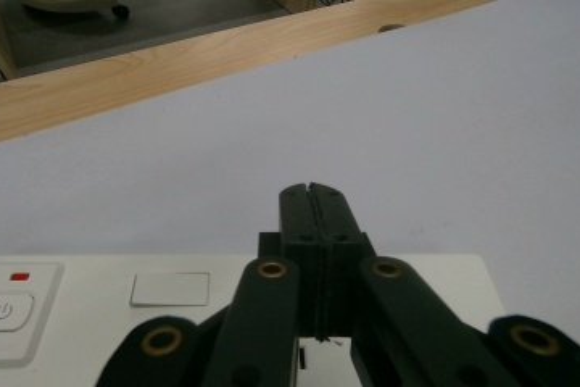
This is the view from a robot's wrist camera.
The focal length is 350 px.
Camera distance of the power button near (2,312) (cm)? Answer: 12.7
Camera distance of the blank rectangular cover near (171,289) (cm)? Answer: 13.8
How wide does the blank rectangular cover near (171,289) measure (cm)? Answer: 1.3
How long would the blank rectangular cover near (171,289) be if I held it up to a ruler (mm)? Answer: 29
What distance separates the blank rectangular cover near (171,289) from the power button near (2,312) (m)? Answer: 0.060
